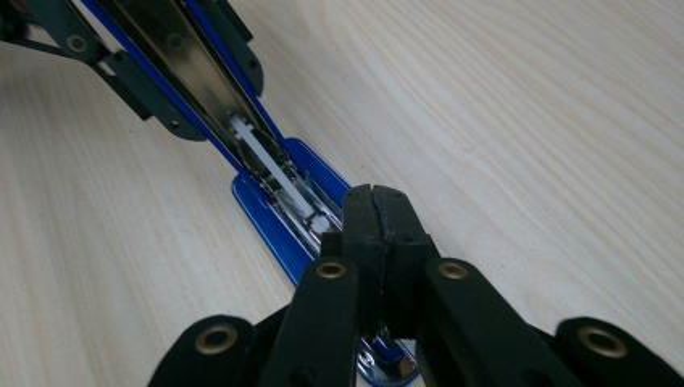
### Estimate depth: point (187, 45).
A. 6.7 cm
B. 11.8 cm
B

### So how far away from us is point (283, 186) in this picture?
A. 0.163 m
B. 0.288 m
A

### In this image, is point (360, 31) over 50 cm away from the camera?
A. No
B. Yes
A

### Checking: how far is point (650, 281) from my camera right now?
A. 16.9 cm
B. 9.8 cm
A

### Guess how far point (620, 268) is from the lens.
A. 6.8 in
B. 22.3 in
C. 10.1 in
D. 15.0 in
A

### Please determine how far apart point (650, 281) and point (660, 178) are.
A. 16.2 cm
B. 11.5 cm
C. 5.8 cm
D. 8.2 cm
C

